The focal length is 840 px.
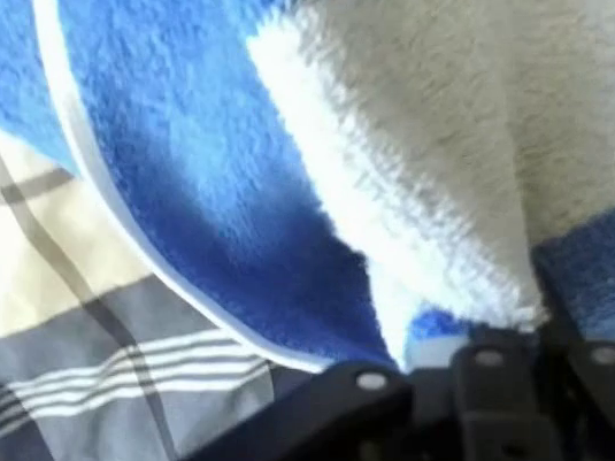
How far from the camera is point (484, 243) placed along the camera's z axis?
0.509 feet

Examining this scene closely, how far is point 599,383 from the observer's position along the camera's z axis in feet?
0.386

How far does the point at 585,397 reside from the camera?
117mm

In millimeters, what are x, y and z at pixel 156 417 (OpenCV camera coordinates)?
(-89, 112, 511)

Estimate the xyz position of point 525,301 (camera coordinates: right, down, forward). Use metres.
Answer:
(0.037, 0.012, 0.139)

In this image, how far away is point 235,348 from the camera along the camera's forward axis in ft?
1.549

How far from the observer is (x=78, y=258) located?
1.390 ft

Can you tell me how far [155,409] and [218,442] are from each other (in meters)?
0.417

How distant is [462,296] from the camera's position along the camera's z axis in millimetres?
156

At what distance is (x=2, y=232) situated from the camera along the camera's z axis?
408mm

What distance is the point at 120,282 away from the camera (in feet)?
1.435

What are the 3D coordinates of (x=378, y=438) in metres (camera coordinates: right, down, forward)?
(0.010, 0.028, 0.115)

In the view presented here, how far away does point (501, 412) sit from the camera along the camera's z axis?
0.105 meters

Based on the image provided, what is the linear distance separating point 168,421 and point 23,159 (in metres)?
0.202
